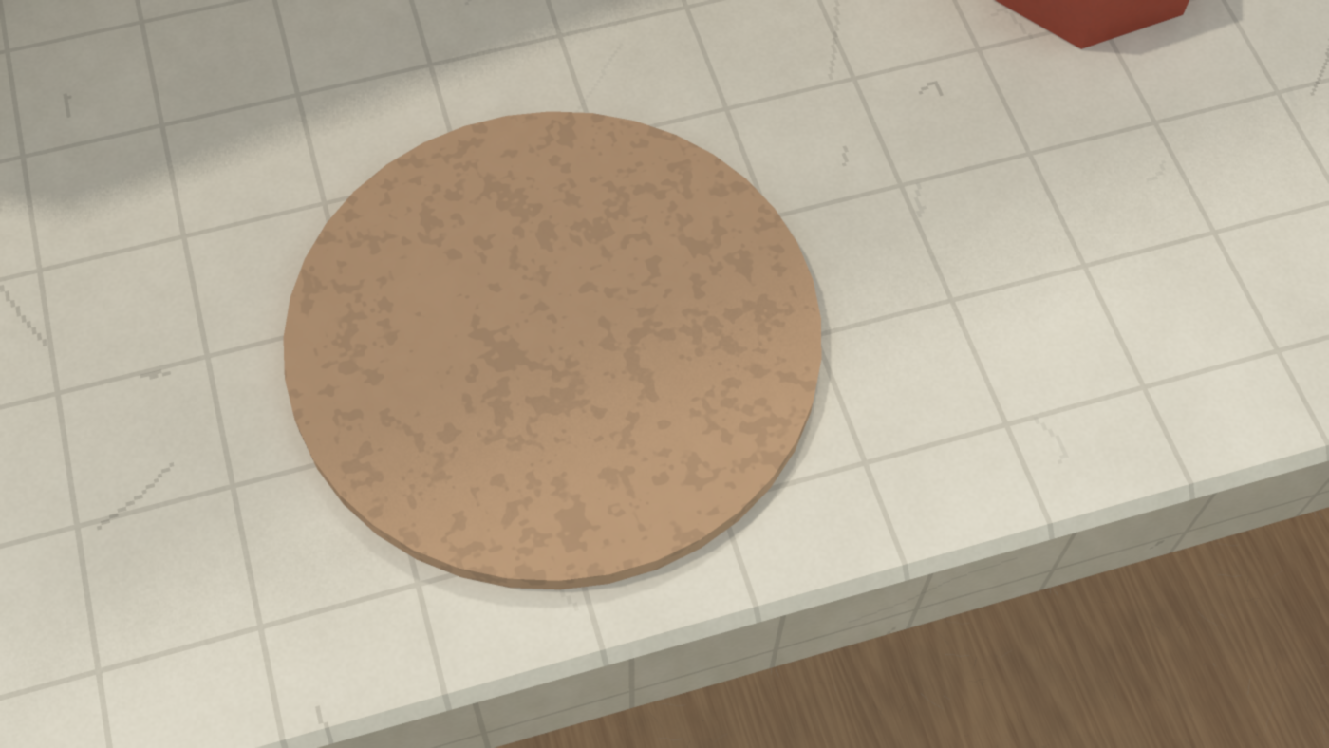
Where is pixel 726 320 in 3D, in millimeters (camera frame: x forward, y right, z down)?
(281, 10, -9)

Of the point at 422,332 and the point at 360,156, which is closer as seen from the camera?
the point at 422,332

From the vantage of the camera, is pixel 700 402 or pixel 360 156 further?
pixel 360 156

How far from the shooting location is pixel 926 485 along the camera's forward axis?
0.272 m

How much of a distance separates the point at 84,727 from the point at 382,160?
11.0 cm

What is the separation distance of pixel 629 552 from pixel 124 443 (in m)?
0.085

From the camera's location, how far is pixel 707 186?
11.56 inches

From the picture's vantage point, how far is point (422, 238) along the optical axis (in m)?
0.288

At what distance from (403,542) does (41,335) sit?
75mm

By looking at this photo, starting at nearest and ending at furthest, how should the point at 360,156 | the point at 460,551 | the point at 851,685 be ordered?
the point at 460,551 → the point at 360,156 → the point at 851,685

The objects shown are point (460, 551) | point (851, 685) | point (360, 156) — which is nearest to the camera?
point (460, 551)

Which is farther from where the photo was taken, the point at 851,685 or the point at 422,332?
the point at 851,685

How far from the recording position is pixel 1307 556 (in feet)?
3.718

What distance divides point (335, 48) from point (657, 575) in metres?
0.121

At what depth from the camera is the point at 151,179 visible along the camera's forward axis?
298 mm

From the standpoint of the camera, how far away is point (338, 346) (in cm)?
27.8

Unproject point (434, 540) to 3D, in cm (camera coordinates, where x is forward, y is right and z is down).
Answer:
(26.1, -3.6, 2.6)

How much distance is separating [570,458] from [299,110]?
88mm

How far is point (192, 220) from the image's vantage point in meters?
0.294

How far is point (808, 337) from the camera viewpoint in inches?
11.01

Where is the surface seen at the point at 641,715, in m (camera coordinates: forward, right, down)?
(1.075, -0.015, 0.220)

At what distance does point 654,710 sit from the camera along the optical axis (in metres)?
1.077

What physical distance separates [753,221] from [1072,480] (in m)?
0.070
